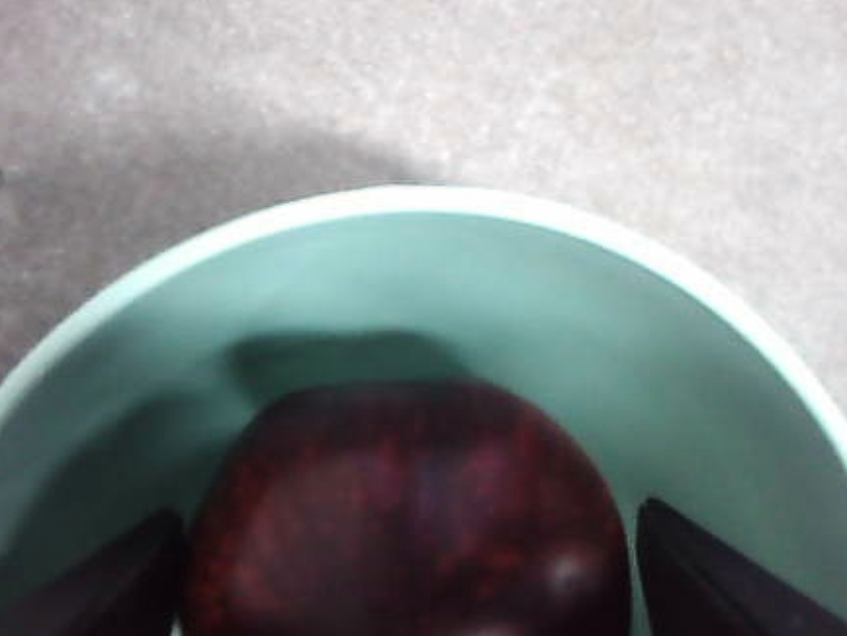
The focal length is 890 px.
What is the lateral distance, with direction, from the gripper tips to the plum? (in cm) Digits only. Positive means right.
-0.2
